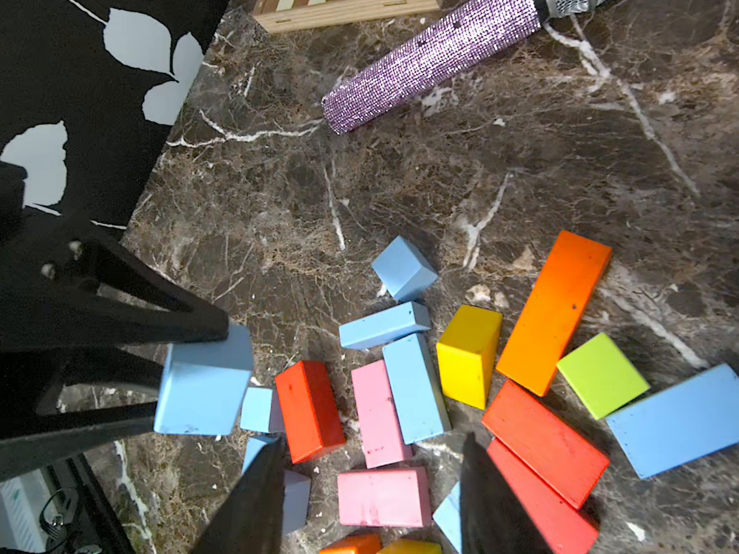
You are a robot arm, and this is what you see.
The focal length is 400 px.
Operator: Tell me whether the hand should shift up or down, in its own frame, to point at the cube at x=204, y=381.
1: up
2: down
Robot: 2
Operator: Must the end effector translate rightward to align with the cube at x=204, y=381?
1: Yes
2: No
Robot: 2
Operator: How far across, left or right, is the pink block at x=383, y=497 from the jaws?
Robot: Right by 0.9 centimeters
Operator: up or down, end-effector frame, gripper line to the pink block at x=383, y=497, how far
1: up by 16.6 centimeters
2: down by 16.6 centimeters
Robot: 2
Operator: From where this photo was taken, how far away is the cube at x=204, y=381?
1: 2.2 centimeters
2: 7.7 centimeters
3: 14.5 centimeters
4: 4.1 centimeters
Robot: 3
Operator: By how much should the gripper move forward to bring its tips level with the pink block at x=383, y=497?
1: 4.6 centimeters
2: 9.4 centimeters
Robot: 2
